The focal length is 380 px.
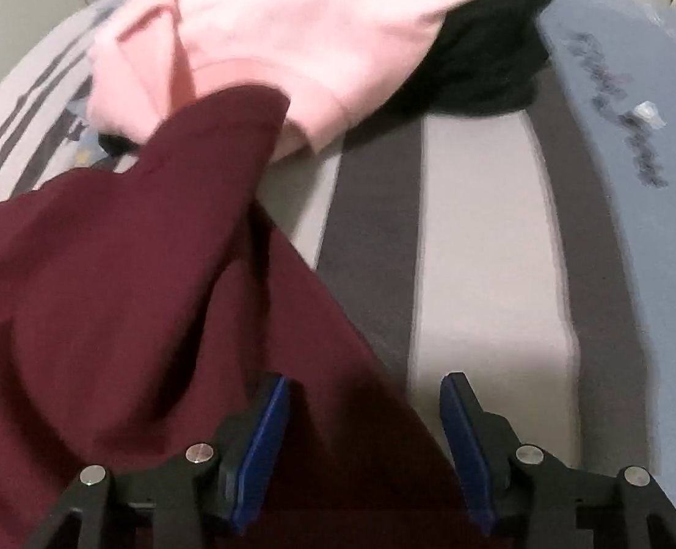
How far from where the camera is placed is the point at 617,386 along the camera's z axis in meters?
0.096

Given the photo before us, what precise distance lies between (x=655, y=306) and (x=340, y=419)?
0.399ft

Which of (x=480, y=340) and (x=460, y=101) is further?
(x=460, y=101)

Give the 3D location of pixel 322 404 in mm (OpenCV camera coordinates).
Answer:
(-5, 38, 107)

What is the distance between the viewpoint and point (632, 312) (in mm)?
105

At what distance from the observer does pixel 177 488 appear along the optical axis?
6.2cm

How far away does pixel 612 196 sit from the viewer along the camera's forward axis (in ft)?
0.430

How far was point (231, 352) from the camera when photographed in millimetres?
111

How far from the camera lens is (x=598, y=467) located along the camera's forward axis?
0.281 ft

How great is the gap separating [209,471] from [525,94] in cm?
20.7

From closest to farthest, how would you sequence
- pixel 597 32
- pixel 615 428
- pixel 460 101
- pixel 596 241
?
pixel 615 428
pixel 596 241
pixel 460 101
pixel 597 32

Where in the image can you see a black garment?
(491, 57)

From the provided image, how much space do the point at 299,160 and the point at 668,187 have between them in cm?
18.1

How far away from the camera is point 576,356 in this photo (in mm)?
104

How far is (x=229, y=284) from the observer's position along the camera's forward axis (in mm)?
119

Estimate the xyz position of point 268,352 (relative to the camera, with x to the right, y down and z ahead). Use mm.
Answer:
(-22, 25, 117)

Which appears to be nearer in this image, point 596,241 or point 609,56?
point 596,241

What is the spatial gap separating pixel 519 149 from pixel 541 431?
11.7cm
